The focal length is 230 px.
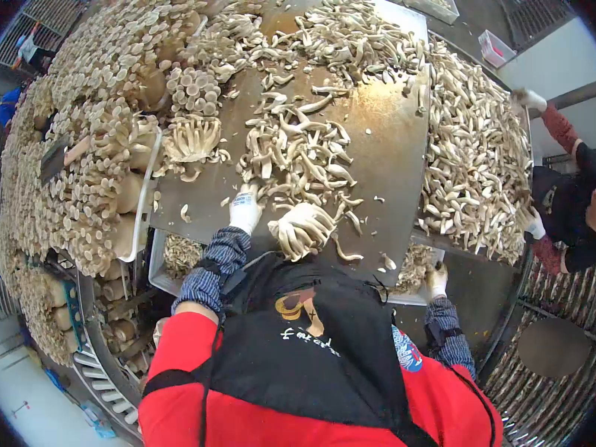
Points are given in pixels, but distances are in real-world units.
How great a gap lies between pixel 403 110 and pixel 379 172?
0.775 feet

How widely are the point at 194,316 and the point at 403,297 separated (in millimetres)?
1442

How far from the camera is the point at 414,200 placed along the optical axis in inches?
25.70

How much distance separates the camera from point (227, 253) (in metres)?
0.47

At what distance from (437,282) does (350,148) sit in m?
0.46

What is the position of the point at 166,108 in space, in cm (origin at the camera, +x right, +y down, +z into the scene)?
(-43.0, -37.7, 58.8)

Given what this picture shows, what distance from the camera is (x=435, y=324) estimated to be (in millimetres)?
440

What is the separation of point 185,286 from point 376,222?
53.4 cm

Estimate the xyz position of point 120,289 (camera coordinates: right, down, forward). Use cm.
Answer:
(-117.9, 44.0, 112.9)

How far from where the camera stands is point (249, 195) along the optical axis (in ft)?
1.88

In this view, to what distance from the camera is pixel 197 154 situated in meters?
0.56

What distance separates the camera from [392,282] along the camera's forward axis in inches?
26.24

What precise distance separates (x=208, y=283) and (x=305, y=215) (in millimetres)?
310

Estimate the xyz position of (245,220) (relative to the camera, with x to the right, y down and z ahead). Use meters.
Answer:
(-0.134, -0.009, 0.568)

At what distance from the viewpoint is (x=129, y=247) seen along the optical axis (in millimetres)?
612

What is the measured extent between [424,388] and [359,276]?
0.49 metres

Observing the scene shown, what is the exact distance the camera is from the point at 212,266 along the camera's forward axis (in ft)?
1.44

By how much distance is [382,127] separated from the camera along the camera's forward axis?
2.054 feet
